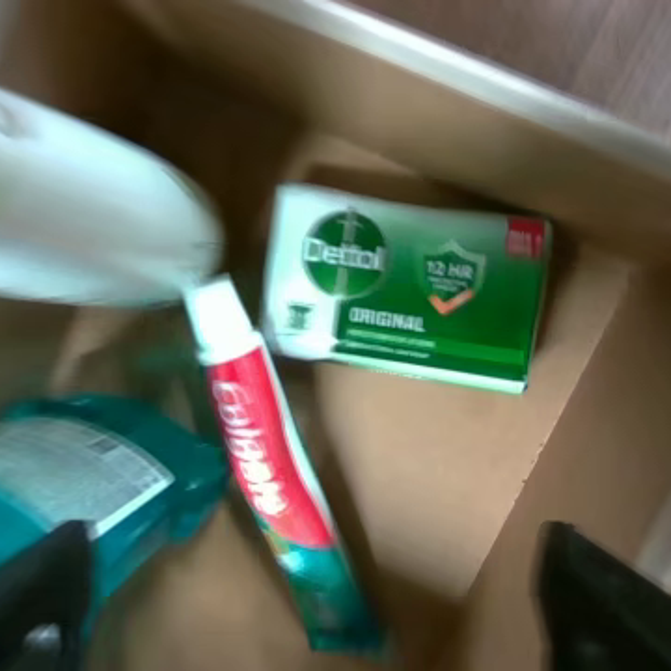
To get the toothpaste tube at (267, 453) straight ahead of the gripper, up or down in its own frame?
down

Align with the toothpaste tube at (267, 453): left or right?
left

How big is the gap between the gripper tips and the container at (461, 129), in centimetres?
approx. 9.9 cm

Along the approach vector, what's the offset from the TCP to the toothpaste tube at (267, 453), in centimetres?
approx. 8.6 cm

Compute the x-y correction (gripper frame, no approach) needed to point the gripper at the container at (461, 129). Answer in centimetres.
right: 3.3 cm, then up: 5.4 cm

